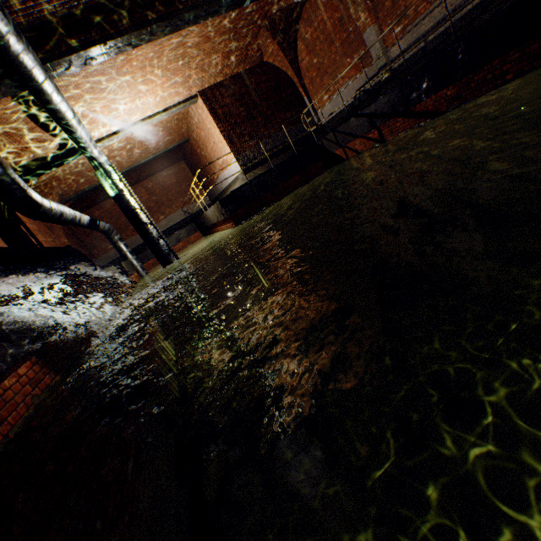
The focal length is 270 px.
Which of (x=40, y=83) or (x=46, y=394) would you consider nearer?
(x=46, y=394)

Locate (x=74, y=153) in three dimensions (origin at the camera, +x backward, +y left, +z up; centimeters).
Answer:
(-1052, 761, 455)

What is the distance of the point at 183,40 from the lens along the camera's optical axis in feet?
28.1

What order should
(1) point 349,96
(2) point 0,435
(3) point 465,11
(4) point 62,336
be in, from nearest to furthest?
1. (2) point 0,435
2. (4) point 62,336
3. (3) point 465,11
4. (1) point 349,96

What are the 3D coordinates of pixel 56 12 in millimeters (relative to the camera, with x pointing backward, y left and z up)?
(-5516, 4369, 5266)

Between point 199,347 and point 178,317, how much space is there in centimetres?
573

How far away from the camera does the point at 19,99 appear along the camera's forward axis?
7.02 m

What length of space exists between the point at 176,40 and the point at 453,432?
39.5 ft

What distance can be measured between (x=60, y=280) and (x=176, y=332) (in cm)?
788

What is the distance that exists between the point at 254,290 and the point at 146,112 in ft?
29.5

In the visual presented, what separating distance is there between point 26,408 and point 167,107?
12.2 m

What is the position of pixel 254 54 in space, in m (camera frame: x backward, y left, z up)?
(-11.93, 0.73, 9.53)

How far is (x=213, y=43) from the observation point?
32.2ft

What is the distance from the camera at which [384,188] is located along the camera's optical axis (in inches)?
396

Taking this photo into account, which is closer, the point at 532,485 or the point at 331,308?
the point at 532,485

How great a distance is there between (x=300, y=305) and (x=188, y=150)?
14001 mm

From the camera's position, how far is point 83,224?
9.86 metres

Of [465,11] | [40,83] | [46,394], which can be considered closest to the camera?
[46,394]

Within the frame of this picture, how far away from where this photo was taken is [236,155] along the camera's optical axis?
41.5 feet

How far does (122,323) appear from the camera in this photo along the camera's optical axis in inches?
299

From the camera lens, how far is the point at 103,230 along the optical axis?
13.1 meters

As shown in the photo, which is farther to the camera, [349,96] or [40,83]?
[349,96]

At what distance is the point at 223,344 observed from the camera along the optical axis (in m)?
11.3
